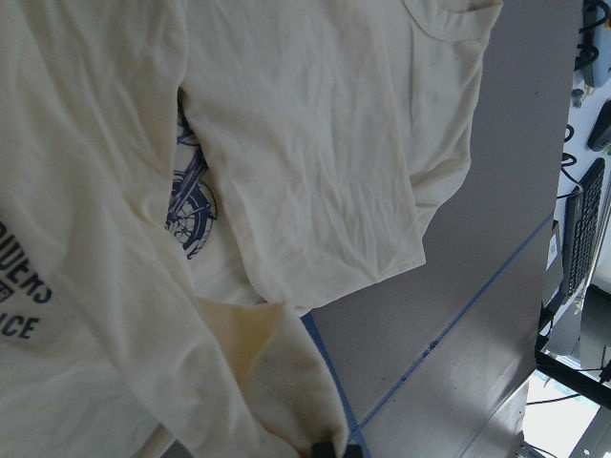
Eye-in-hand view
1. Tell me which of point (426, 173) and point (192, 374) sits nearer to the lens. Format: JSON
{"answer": "point (192, 374)"}
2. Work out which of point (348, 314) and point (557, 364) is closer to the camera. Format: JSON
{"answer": "point (348, 314)"}
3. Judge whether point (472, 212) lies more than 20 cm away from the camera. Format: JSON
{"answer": true}
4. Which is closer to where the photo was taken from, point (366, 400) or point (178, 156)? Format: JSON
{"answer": "point (178, 156)"}
